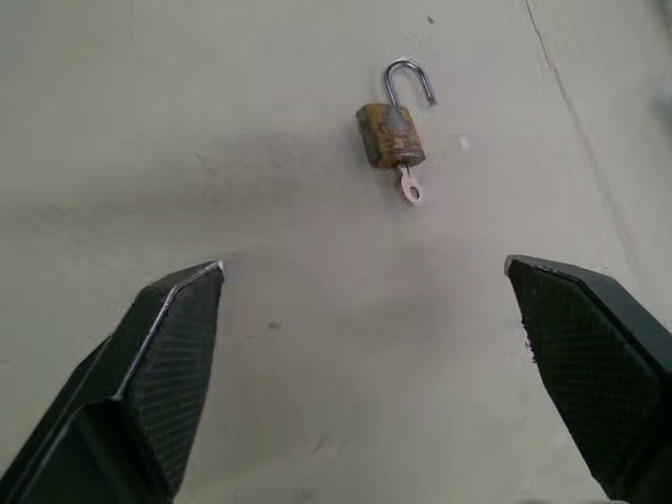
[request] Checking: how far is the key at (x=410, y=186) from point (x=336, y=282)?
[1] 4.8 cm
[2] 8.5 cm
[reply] 1
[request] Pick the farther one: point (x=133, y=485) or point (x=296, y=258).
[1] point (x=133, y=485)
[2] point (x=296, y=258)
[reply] 2
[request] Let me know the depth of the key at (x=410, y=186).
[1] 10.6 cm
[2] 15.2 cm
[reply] 2
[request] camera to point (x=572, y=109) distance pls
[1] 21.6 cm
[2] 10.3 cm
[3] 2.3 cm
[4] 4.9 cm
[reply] 1
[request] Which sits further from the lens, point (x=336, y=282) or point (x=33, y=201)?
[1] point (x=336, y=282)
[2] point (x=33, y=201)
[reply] 1
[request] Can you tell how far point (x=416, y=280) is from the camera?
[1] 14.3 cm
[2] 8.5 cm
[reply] 1
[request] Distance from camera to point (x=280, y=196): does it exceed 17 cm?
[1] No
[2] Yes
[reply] 1
